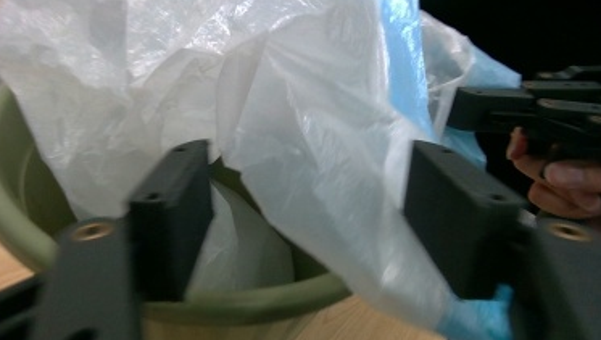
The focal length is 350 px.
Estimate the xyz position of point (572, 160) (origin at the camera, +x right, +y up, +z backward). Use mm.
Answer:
(151, 5, -198)

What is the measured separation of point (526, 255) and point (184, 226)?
0.074 m

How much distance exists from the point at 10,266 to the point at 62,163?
8.91 inches

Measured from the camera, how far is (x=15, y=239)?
10.9cm

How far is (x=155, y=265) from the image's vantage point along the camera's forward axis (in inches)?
3.04

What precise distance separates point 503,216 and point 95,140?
0.483 feet

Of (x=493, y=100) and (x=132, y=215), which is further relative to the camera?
(x=493, y=100)

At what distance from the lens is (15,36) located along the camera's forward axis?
0.457 feet

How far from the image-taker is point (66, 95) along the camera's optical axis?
5.60 inches

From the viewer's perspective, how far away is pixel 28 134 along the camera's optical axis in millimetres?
171

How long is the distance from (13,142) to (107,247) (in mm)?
134

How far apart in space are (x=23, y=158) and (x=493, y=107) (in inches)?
9.35

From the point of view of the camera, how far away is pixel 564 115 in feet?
0.593

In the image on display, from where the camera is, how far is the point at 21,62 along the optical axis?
13.9cm

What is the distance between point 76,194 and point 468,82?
0.662 feet

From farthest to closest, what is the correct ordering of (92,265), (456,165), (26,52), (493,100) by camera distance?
(493,100) > (26,52) > (456,165) > (92,265)

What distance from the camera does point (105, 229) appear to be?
72 mm

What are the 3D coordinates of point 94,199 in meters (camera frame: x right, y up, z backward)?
(-0.086, -0.012, -0.142)

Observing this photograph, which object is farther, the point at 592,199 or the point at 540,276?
the point at 592,199

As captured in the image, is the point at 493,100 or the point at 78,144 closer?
the point at 78,144

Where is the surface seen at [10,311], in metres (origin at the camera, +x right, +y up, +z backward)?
(-0.057, -0.028, -0.066)

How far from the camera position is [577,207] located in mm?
223

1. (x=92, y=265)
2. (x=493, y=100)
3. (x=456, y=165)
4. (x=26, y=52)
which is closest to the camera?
(x=92, y=265)
